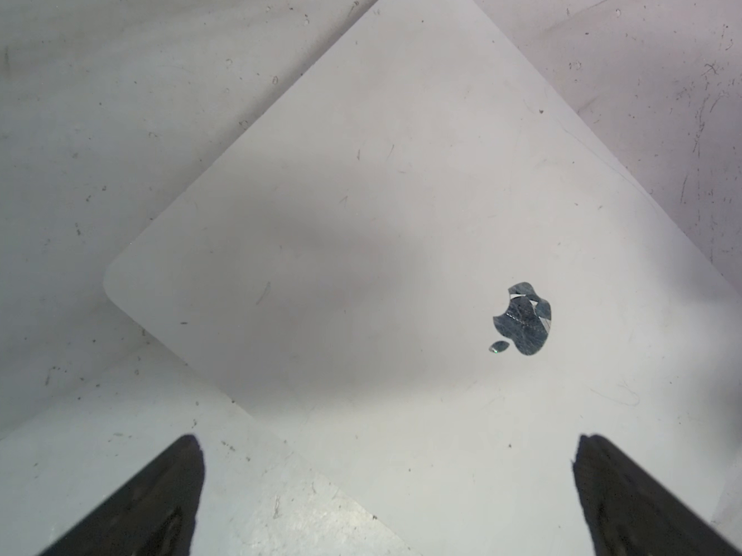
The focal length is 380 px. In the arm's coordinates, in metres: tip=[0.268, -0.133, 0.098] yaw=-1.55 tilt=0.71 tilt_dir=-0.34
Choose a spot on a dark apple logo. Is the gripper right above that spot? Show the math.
Dark apple logo: at (522, 324)
Going straight down, the gripper lands at: (350, 403)
Gap right in the image ≈ 0.084 m
Gap up in the image ≈ 0.029 m
Image right, in the arm's axes = (cos(yaw), sin(yaw)) = (cos(-1.55), sin(-1.55)) = (0.021, -1.000)
Image up, in the arm's axes = (-sin(yaw), cos(yaw)) = (1.000, 0.021)
Move = gap right * image right + gap up * image up = 0.084 * (0.021, -1.000) + 0.029 * (1.000, 0.021) = (0.031, -0.083) m
New position = tip + move = (0.268, -0.133) + (0.031, -0.083) = (0.299, -0.216) m
Length of the move = sqrt(0.031^2 + (-0.083)^2) = 0.089 m
Lined up (within 0.02 m)? 0.089 >= 0.02, so no
